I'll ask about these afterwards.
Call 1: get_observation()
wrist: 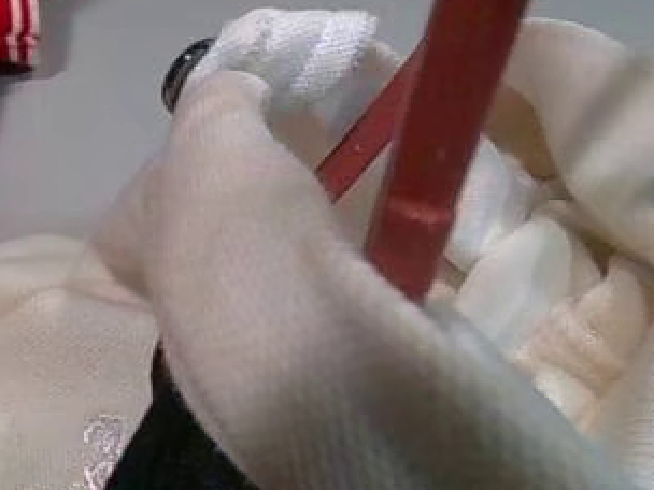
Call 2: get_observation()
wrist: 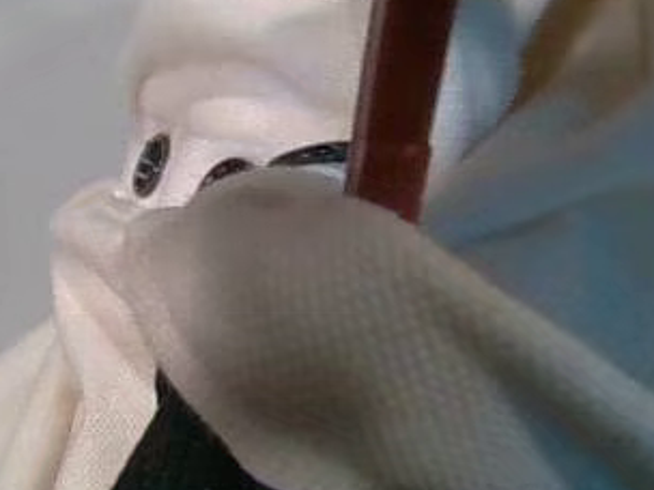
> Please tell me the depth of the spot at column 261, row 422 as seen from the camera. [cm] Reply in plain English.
The spot at column 261, row 422 has a depth from the camera of 6.2 cm.
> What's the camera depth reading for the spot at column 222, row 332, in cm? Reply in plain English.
The distance from the camera to the spot at column 222, row 332 is 6.2 cm.
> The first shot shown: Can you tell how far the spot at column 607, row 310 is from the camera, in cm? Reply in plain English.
The spot at column 607, row 310 is at a depth of 11.2 cm.
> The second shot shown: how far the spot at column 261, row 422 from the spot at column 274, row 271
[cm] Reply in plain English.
In the real scene, the spot at column 261, row 422 and the spot at column 274, row 271 are separated by 1.1 cm, point to point.
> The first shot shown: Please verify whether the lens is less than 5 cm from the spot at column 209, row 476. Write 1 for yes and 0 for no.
0
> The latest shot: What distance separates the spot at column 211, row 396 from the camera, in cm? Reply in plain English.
The spot at column 211, row 396 lies at roughly 6.3 cm from the camera.
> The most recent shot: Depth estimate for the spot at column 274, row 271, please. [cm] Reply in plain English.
The z-distance from the camera to the spot at column 274, row 271 is 6.1 cm.
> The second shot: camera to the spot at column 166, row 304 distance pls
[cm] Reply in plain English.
Measured from the camera, the spot at column 166, row 304 is 6.5 cm away.
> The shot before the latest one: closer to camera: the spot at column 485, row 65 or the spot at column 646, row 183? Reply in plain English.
In the comparison between the spot at column 485, row 65 and the spot at column 646, row 183, the closer to the camera is the spot at column 485, row 65.
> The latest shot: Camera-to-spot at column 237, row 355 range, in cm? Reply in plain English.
The spot at column 237, row 355 has a depth from the camera of 6.2 cm.
